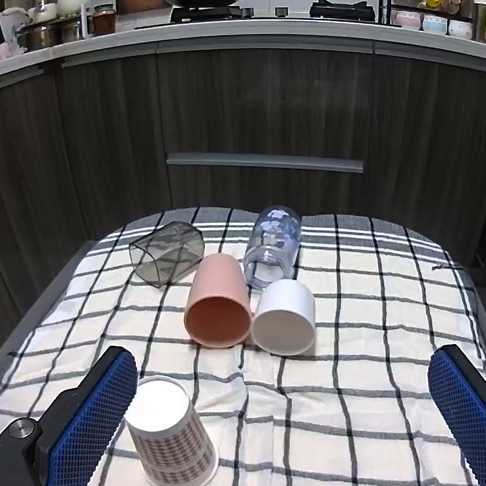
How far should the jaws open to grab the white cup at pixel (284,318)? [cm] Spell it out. six centimetres
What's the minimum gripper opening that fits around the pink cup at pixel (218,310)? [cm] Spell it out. seven centimetres
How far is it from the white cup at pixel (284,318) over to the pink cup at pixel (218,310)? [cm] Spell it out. nine centimetres
